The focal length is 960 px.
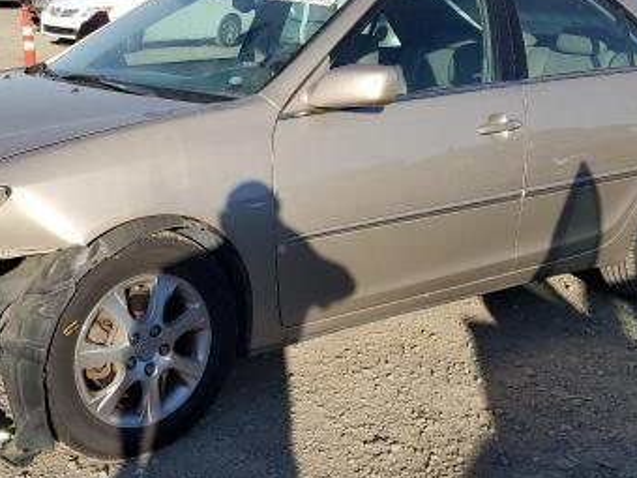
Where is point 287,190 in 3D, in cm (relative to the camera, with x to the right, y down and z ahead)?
(-11, -17, 327)

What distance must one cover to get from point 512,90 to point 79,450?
2.21m

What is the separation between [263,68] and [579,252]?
1.75 m

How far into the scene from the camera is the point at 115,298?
2971mm

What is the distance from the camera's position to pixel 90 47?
4262 millimetres

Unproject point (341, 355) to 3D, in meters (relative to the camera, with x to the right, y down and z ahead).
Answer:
(0.10, 0.49, 4.08)

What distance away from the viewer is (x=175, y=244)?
3.06m

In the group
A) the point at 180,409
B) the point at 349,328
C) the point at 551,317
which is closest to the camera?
the point at 180,409

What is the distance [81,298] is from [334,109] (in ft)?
3.67

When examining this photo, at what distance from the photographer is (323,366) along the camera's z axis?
396 cm

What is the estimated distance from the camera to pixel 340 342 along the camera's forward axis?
4219mm

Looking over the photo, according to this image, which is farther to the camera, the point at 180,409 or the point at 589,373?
the point at 589,373

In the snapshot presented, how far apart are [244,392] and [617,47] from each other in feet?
7.79

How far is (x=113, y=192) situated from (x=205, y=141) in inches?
14.8

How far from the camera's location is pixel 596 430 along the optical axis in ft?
11.8

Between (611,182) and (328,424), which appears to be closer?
(328,424)

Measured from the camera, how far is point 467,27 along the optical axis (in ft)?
13.2

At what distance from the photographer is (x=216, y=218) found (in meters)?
3.13

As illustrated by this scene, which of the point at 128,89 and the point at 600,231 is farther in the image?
the point at 600,231

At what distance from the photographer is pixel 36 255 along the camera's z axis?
2939 millimetres

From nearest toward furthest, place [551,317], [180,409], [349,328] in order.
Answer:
1. [180,409]
2. [349,328]
3. [551,317]

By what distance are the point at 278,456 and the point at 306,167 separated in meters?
0.98

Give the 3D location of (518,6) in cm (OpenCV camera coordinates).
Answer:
(85, -100, 418)
